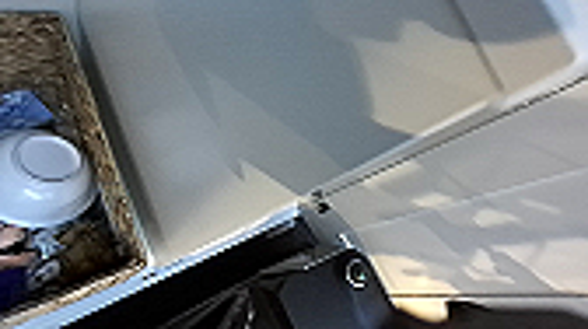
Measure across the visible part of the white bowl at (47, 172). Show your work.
Real span ≈ 15.1 cm
Endpoints: (47, 134), (47, 225)
Span in pixels = 225 − 134 = 91 px
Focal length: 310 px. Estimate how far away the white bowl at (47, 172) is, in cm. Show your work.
Depth = focal length × real span ÷ span in pixels = 310 × 15.1 ÷ 91 = 51.4 cm
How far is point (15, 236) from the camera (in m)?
0.504
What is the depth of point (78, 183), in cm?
54.0
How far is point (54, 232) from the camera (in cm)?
53.3
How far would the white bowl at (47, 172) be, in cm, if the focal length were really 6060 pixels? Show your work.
Depth = focal length × real span ÷ span in pixels = 6060 × 15.1 ÷ 91 = 1005.6 cm
